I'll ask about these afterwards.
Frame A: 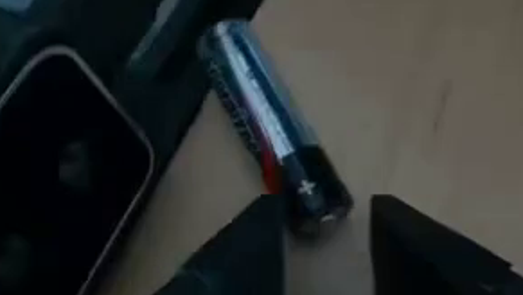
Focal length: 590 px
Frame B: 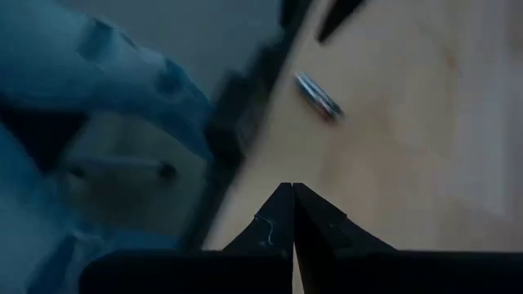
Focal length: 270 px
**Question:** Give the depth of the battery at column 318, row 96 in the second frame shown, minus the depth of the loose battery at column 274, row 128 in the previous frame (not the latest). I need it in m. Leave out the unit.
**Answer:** 0.103

